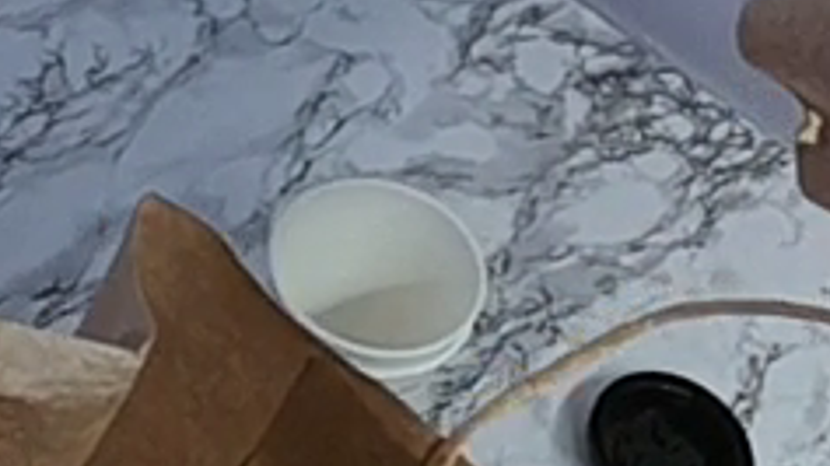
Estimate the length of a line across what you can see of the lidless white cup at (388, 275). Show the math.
Real span ≈ 9.4 cm
Edge pixels: (284, 201), (472, 335)
Span in pixels = √((472 - 284)² + (335 - 201)²) = 231 px
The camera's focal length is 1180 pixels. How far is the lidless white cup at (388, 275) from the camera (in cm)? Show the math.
Depth = focal length · real span / span in pixels = 1180 · 9.4 / 231 = 48.0 cm
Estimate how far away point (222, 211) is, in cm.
62.2
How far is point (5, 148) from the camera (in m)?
0.60
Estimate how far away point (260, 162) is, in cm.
65.1
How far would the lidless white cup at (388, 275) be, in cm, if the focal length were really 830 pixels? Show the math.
Depth = focal length · real span / span in pixels = 830 · 9.4 / 231 = 33.8 cm
